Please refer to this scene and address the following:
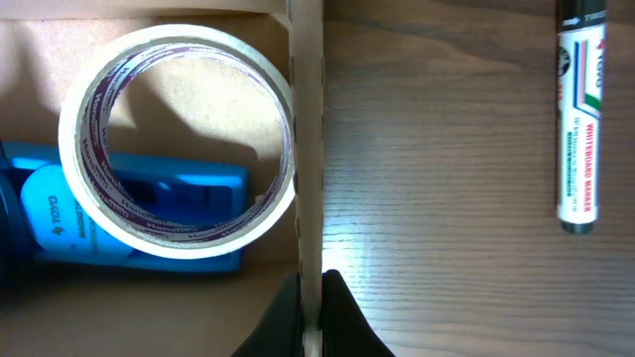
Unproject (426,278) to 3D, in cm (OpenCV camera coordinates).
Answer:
(6.6, 6.0, 19.1)

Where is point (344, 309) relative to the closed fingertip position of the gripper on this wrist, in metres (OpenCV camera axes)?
(0.007, -0.007, -0.028)

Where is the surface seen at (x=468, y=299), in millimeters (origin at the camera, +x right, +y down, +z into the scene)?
(94, 75, 195)

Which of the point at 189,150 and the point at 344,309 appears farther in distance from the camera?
the point at 189,150

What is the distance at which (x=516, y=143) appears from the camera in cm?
16.2

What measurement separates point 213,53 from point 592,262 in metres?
0.23

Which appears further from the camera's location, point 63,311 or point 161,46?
point 63,311

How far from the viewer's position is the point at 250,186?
166mm

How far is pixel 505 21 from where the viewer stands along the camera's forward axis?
0.470 feet

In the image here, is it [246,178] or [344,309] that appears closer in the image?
[344,309]

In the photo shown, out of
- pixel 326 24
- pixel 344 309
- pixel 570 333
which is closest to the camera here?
pixel 344 309

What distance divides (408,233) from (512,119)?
79 millimetres

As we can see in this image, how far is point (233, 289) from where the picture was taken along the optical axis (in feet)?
0.56

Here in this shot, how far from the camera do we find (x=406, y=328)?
204 mm

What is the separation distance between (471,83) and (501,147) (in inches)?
1.46

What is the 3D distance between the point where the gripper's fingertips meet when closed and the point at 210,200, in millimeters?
79

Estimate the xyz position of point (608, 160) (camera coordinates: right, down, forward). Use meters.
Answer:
(0.152, -0.009, 0.164)

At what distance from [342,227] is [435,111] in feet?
0.26

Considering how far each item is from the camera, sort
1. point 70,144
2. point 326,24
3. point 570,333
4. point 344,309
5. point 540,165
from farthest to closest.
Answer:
point 570,333 → point 540,165 → point 326,24 → point 70,144 → point 344,309

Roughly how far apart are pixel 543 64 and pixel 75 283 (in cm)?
26.3

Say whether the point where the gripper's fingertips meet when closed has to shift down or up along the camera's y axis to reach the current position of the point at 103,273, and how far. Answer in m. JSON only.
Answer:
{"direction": "down", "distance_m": 0.019}

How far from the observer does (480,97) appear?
155 millimetres

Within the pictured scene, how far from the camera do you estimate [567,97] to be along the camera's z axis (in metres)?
0.14

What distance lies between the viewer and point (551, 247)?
7.17 inches

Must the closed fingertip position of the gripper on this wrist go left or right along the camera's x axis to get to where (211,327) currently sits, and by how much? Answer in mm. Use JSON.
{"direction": "left", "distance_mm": 47}

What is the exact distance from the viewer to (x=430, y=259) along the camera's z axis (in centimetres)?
18.6

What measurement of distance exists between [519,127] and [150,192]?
0.598 ft
